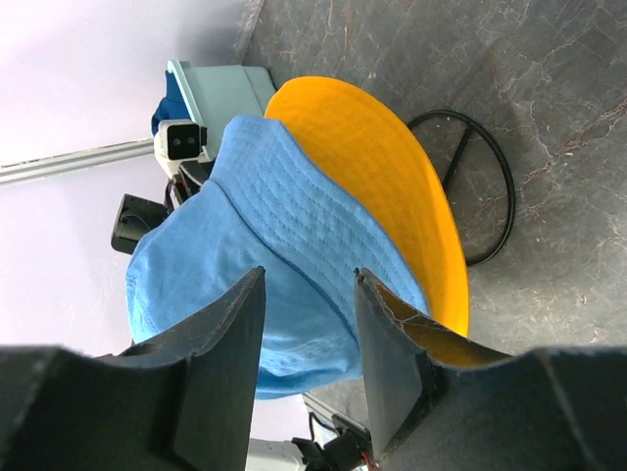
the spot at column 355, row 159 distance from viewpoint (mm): 238
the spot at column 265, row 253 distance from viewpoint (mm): 211
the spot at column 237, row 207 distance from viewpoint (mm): 228
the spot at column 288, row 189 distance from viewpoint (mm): 221
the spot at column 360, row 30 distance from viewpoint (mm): 383
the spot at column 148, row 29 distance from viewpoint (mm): 535
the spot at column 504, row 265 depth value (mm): 315
